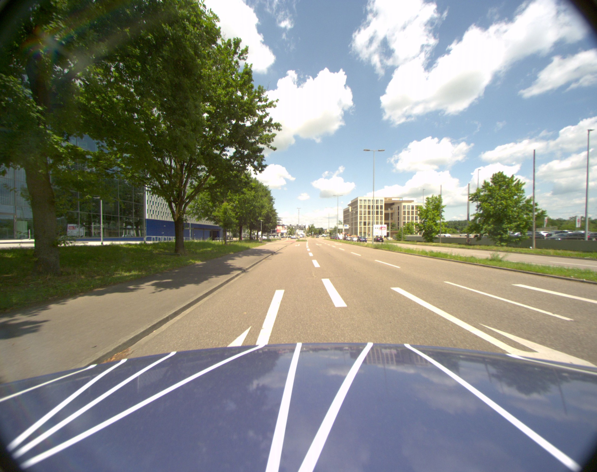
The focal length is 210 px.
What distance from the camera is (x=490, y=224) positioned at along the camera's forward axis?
2877 cm

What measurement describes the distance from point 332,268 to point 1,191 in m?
11.4

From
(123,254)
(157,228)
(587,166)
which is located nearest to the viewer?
(123,254)

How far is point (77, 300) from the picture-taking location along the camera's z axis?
5203mm

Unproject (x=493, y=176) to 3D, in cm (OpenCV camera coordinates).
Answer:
(2765, -876, 2998)

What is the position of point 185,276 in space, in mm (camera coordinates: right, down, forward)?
(-4549, 1517, 8385)

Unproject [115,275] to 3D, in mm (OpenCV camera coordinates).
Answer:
(-7160, 1452, 8130)

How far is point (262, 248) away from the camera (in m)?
25.7

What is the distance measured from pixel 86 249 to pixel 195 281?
10022 mm

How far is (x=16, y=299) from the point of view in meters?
5.05

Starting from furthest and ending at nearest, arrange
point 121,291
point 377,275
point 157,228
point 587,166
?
point 157,228, point 587,166, point 377,275, point 121,291

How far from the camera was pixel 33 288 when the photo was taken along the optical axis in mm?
6114

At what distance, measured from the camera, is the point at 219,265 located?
11.4 metres

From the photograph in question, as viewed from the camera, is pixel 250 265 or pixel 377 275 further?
pixel 250 265

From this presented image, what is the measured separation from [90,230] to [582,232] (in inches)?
2810

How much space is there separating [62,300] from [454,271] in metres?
12.8

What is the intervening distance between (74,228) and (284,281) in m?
7.18

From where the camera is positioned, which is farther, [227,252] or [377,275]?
[227,252]

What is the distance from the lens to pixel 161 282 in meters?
7.21

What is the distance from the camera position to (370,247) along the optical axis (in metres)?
24.7

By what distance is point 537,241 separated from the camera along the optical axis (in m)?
29.3

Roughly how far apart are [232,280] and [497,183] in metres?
38.7
